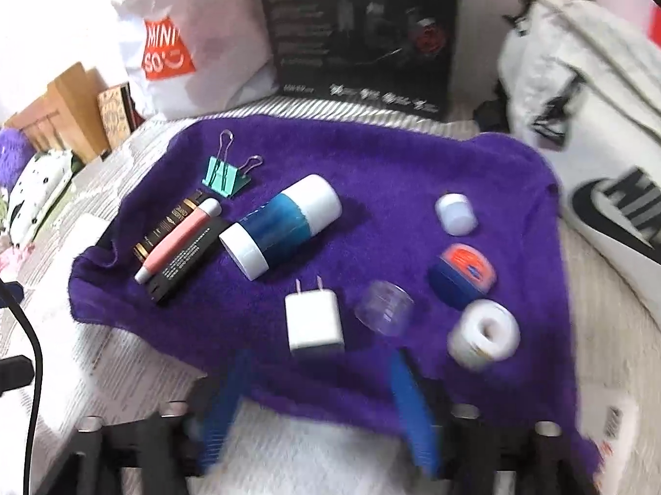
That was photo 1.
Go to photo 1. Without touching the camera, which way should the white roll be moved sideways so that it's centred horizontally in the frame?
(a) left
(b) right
a
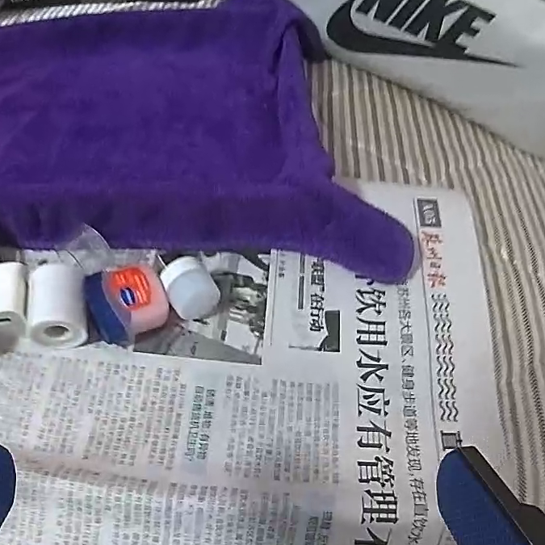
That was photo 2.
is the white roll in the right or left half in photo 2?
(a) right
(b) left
b
